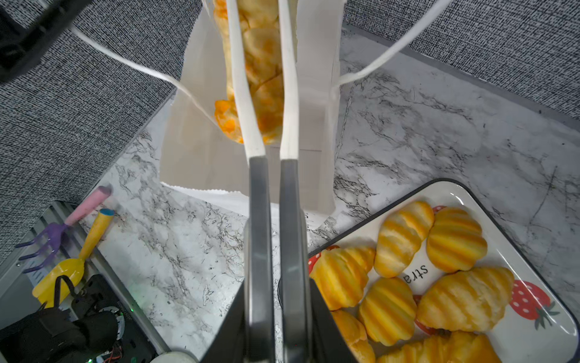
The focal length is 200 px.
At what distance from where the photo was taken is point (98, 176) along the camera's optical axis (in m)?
0.539

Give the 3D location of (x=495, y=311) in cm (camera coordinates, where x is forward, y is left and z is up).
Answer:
(26.7, -28.2, -16.9)

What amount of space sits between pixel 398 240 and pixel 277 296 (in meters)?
0.216

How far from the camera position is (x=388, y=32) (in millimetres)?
458

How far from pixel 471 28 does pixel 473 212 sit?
0.310 metres

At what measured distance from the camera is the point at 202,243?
39.9cm

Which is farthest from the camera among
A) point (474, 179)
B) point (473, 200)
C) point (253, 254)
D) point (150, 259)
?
point (150, 259)

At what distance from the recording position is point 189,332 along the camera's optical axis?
1.179 feet

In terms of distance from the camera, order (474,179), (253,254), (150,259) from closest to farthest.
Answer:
(253,254), (474,179), (150,259)

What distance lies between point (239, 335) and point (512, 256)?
441 millimetres

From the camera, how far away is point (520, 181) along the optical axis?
0.338 metres

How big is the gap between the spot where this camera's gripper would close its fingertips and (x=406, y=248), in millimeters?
291

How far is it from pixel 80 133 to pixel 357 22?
0.684m

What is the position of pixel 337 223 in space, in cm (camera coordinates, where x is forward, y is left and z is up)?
(36.7, -10.2, -8.3)

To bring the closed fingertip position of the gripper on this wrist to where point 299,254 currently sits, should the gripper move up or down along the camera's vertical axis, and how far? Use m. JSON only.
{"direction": "up", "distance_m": 0.025}

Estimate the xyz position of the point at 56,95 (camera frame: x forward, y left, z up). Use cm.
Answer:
(39.7, 44.2, 14.5)

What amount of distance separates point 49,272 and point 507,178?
89.9 centimetres

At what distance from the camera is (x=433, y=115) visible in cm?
38.9

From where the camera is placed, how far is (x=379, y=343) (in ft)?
0.984

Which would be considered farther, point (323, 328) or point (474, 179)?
point (474, 179)

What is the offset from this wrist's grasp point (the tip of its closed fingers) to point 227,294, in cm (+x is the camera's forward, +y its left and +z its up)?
(27.2, 9.5, -15.2)

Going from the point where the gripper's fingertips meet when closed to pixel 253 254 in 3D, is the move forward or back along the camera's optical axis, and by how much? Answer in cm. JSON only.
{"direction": "back", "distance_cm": 2.8}

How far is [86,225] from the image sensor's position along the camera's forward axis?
0.453 metres

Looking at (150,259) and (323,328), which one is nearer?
(323,328)

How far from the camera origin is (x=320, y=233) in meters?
0.368

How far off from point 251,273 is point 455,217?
37.1cm

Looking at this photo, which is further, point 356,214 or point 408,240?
point 356,214
